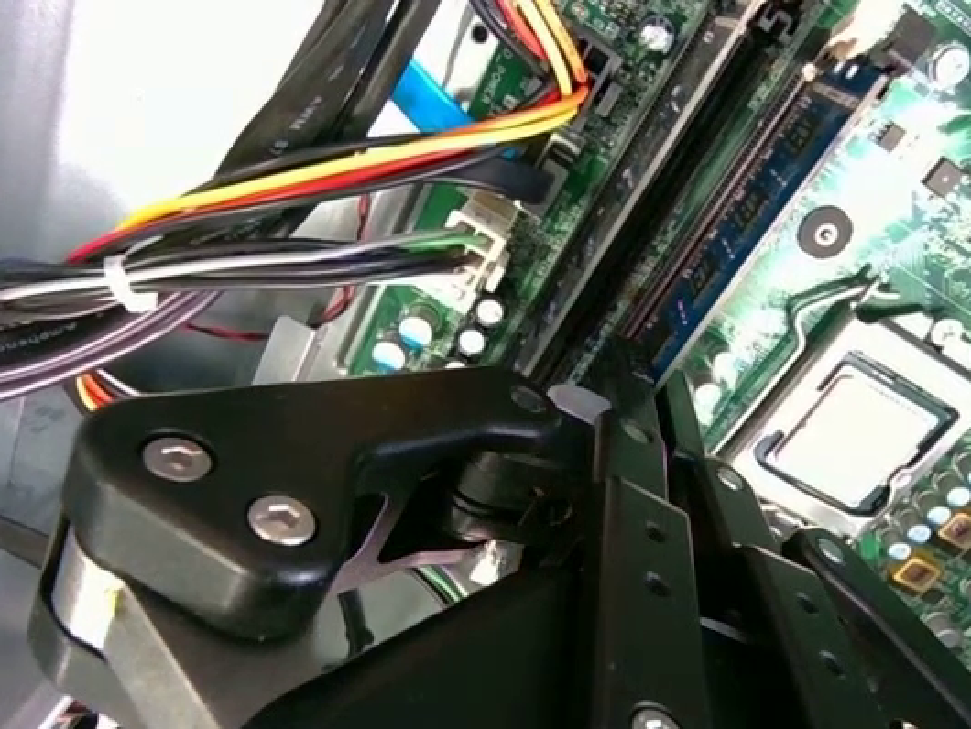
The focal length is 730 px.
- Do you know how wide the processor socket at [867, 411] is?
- Approximately 5.5 cm.
